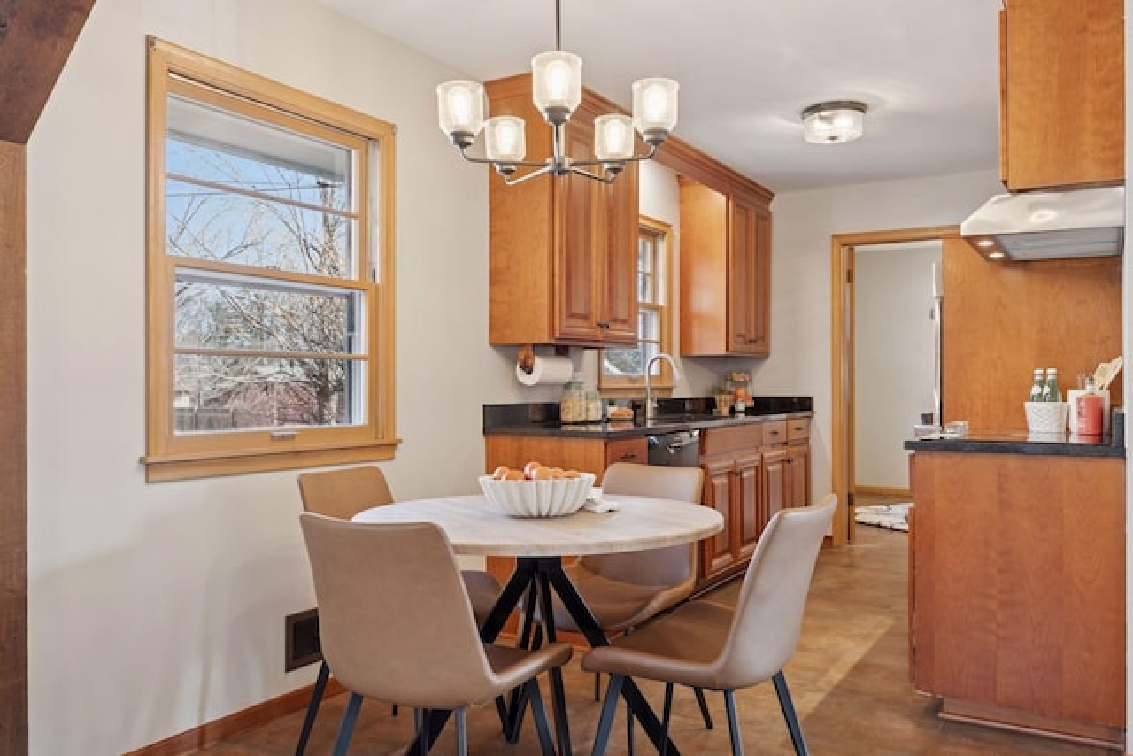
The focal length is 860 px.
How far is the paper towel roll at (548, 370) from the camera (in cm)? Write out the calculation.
Edge pixels: (515, 371), (573, 369)
True size ~ 27.2 cm
Size in the image = sqrt((573 - 515)**2 + (371 - 369)**2) = 58 px
Distance = focal length * true size / size in the image = 860 * 27.2 / 58 = 403.3 cm
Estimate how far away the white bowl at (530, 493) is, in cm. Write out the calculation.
Edge pixels: (480, 488), (594, 485)
True size ~ 30.1 cm
Size in the image = sqrt((594 - 480)**2 + (488 - 485)**2) = 114 px
Distance = focal length * true size / size in the image = 860 * 30.1 / 114 = 227.1 cm
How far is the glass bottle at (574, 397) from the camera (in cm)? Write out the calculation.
Edge pixels: (572, 377), (572, 424)
True size ~ 23.3 cm
Size in the image = 424 - 377 = 47 px
Distance = focal length * true size / size in the image = 860 * 23.3 / 47 = 426.3 cm
